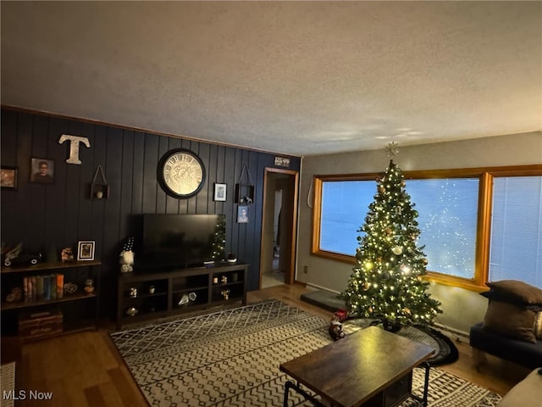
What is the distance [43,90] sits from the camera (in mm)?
2547

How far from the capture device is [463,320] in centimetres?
358

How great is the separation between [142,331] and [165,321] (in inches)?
12.9

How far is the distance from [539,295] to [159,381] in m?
3.40

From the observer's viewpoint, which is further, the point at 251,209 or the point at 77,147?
the point at 251,209

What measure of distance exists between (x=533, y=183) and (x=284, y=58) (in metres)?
3.13

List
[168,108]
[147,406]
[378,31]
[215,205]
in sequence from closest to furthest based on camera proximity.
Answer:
[378,31] < [147,406] < [168,108] < [215,205]

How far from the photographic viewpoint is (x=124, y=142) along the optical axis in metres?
3.77

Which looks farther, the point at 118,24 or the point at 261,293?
the point at 261,293

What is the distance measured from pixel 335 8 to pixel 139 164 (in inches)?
128

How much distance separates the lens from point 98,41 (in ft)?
5.59

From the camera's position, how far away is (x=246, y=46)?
66.6 inches

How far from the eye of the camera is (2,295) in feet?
10.0

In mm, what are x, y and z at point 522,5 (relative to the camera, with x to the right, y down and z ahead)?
(1066, -836, 1275)

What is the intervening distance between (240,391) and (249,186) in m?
3.08

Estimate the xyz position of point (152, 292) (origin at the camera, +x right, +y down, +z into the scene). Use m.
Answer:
(-1.46, 1.09, 3.70)

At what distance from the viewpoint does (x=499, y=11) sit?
1319 mm

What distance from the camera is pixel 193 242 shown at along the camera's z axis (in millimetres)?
4086

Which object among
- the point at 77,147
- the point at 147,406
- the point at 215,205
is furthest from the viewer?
the point at 215,205

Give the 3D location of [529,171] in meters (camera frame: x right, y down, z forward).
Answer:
(2.74, -0.34, 3.20)

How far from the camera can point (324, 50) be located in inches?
67.1

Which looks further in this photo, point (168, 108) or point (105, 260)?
point (105, 260)

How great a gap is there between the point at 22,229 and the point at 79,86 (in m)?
1.82
